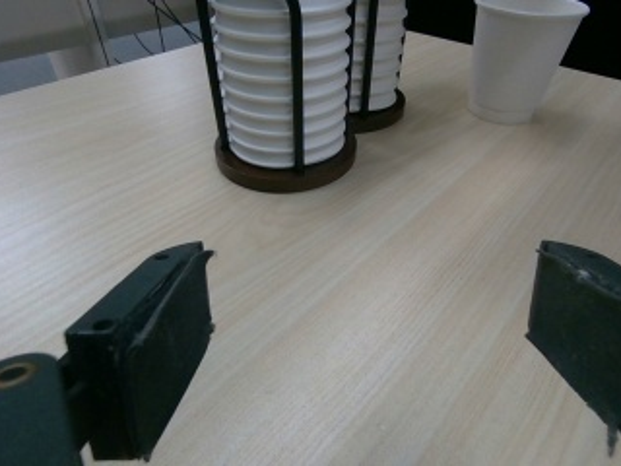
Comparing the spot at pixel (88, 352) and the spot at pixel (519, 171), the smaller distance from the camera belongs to the spot at pixel (88, 352).
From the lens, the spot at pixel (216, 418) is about 16.8 centimetres away.
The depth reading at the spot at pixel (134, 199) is 27.8 centimetres.
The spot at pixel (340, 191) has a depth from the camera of 28.0 centimetres.
